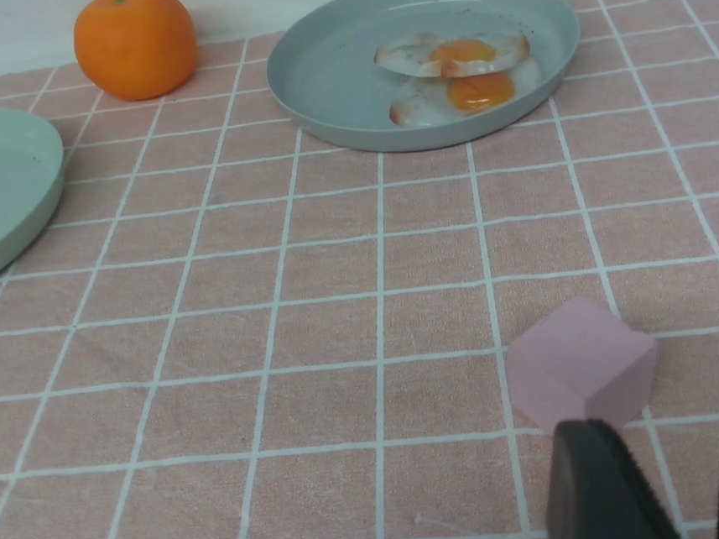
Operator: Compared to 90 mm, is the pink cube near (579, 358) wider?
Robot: No.
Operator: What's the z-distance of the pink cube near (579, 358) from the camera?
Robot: Roughly 9.9 in.
